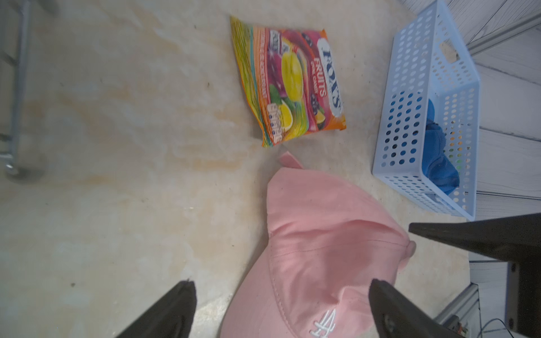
For horizontal alignment with the stationary gripper, must the cap at pixel column 321, row 249 be moved to the left?
Yes.
Is the gripper to the right or left of the colourful candy bag at pixel column 293, row 85 in the image?
left
To reach the colourful candy bag at pixel column 293, row 85, which vertical direction in the picture must the cap at pixel column 321, row 249 travel?
up
would the gripper's fingertips end up beyond the cap at pixel column 321, row 249 after going 12 centimeters forward?
Yes.
